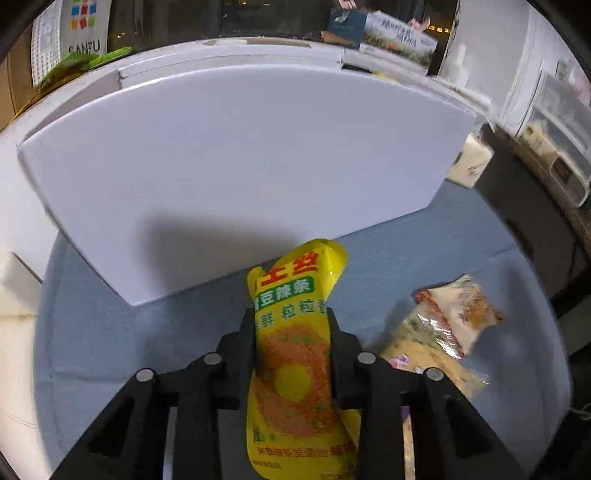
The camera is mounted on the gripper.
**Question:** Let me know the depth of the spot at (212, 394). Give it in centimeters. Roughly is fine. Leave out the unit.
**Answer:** 6

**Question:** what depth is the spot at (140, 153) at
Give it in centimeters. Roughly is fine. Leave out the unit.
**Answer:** 6

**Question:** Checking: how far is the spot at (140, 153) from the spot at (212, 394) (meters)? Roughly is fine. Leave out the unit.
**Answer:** 0.09

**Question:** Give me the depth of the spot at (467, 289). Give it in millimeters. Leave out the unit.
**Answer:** 142

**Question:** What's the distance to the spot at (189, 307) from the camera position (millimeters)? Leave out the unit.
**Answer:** 127

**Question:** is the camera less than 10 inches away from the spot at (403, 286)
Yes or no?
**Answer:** Yes.

